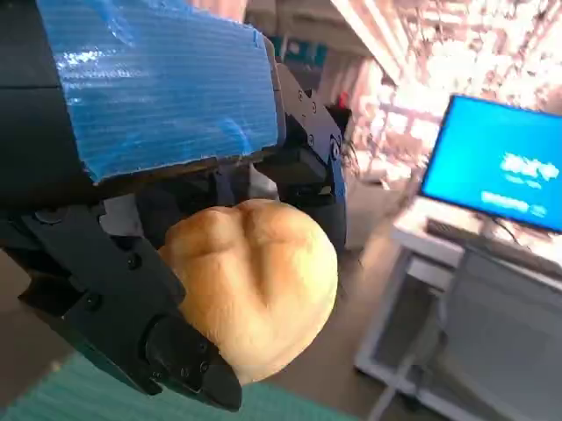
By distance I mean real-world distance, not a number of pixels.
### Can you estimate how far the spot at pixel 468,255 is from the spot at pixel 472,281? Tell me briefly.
Approximately 6.8 cm.

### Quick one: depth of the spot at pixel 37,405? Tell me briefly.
28.9 cm from the camera.

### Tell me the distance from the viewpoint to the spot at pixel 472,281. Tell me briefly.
Around 85.8 cm.

